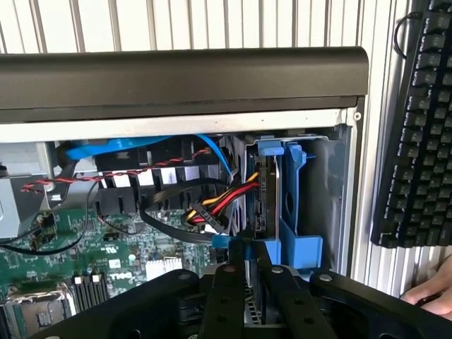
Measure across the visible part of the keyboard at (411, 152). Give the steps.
True size ≈ 28.7 cm
Edge pixels: (411, 20), (411, 247)
Size in the image = 247 − 20 = 227 px
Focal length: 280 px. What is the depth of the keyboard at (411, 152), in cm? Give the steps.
Depth = focal length × true size ÷ size in the image = 280 × 28.7 ÷ 227 = 35.4 cm
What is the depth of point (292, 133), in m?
0.183
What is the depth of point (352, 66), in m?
0.168
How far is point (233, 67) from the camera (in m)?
0.161
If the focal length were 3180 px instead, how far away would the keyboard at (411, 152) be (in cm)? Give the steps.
Depth = focal length × true size ÷ size in the image = 3180 × 28.7 ÷ 227 = 402.1 cm
